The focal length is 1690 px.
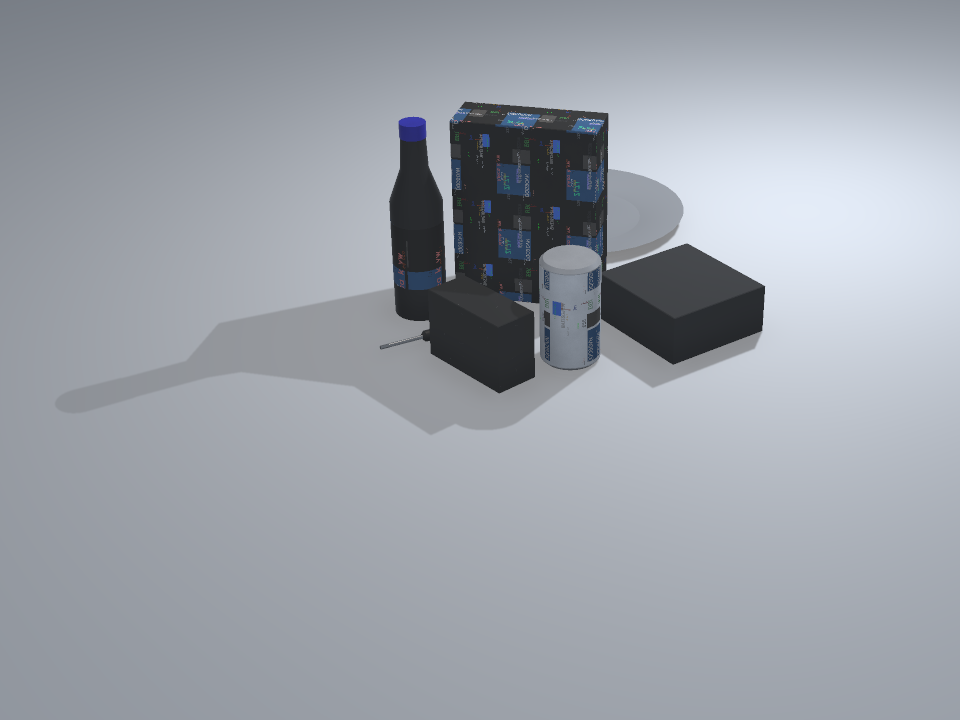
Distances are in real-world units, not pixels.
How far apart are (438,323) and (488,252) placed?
0.152 m

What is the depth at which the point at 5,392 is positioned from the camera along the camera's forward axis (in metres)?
1.816

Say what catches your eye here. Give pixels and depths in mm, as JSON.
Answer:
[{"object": "bottle", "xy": [416, 225], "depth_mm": 1870}]

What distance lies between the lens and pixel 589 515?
1.590 metres

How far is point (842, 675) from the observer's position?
138.4 centimetres

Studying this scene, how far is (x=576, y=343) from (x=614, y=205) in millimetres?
422

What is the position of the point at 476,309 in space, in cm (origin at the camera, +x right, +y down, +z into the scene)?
(-0.4, -5.3, 178.0)

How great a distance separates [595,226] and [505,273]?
0.418 feet

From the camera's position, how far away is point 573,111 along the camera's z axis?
188.9 centimetres

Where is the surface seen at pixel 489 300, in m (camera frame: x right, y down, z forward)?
(0.010, -0.063, 1.797)

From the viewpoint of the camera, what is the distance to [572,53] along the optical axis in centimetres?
269.1

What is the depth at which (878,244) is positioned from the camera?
206.9 centimetres

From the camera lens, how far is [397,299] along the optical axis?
6.344 feet

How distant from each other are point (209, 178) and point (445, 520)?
880 mm

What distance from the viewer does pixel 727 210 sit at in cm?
216.6

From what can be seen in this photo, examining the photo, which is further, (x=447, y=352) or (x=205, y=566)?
(x=447, y=352)

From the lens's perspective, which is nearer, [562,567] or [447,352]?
[562,567]
